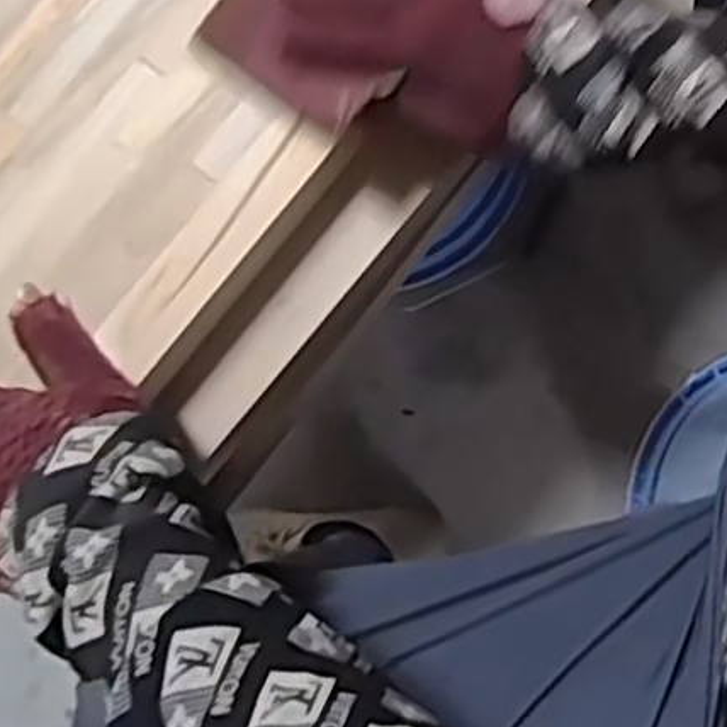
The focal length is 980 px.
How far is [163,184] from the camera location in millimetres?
487

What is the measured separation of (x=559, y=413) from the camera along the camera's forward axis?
37.89 inches

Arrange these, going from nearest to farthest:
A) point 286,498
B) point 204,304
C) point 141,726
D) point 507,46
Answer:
point 141,726 → point 507,46 → point 204,304 → point 286,498

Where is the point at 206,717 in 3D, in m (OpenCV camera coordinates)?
(-0.045, 0.106, 0.337)

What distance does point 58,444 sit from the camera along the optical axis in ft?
1.399

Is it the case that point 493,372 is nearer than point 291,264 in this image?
No

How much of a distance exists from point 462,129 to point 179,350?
17.0cm

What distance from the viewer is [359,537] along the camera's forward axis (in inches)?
33.73

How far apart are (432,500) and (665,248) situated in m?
0.325

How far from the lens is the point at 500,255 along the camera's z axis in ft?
3.098

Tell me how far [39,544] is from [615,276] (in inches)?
26.19

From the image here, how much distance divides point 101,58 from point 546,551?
13.17 inches

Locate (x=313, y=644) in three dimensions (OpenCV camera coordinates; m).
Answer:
(-0.014, 0.092, 0.359)

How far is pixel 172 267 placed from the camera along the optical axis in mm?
479

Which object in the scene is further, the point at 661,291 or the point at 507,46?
the point at 661,291

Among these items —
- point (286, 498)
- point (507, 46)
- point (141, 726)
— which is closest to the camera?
point (141, 726)

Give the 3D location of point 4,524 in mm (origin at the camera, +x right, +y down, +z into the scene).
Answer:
(-138, 59, 432)

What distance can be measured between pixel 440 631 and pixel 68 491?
18.4cm

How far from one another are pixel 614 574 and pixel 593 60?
25.1cm

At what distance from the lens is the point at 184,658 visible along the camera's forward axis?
35.1 centimetres

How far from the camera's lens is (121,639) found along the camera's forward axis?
0.373 m

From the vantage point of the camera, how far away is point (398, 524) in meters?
0.884
